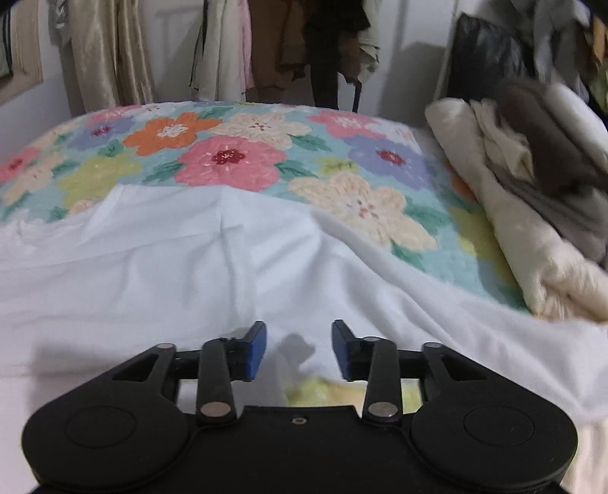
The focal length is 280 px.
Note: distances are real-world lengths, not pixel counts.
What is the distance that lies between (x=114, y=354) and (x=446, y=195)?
0.427 metres

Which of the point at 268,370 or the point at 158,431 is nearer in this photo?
the point at 158,431

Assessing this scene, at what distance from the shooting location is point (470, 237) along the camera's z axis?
0.301 metres

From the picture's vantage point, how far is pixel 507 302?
23.5 cm

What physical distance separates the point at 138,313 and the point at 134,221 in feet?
0.355

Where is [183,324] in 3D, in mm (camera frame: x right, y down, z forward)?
(-81, 42, 186)

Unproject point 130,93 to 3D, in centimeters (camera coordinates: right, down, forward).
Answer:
(-66.9, -67.8, 82.7)

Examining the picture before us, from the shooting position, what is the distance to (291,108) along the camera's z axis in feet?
1.736

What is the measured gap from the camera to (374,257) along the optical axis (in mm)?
244

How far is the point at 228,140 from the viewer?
39.5 cm

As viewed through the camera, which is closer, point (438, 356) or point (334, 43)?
point (438, 356)

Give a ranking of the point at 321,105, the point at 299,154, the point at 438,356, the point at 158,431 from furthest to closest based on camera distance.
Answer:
1. the point at 321,105
2. the point at 299,154
3. the point at 438,356
4. the point at 158,431

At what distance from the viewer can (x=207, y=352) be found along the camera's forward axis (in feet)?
0.281

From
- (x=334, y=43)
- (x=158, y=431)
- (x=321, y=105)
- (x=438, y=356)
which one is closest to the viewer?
(x=158, y=431)

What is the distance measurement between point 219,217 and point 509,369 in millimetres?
281

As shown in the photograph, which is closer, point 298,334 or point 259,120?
point 298,334

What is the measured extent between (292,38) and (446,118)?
515 millimetres

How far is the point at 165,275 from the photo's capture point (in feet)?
0.685

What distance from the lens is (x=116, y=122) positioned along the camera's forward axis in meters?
0.468

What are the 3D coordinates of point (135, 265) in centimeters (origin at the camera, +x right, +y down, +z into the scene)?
(-13.7, 0.1, 21.0)

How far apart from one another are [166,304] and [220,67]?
2.470 ft

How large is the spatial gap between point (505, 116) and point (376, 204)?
0.931 feet

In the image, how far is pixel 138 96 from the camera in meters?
0.879
